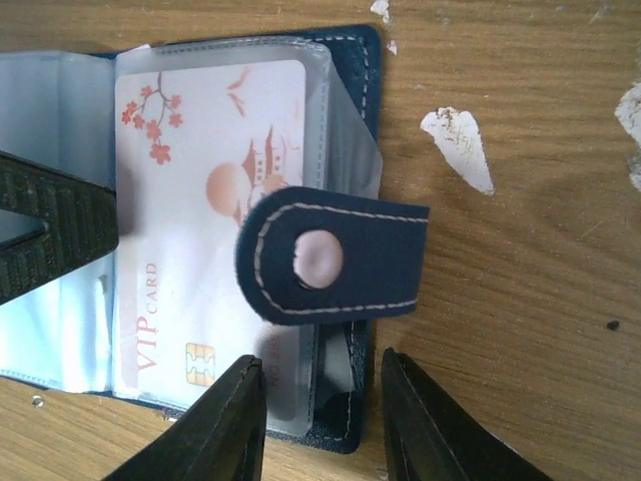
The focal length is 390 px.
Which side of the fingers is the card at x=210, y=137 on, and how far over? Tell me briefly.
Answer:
Something like 2.8 cm to the left.
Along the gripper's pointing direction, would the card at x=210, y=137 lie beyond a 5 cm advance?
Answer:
no
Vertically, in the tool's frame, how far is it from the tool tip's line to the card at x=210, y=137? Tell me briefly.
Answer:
About 5.2 cm up.
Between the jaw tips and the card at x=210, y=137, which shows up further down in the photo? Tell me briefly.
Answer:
In the photo, the jaw tips appear further down.
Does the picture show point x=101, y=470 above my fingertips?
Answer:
No.
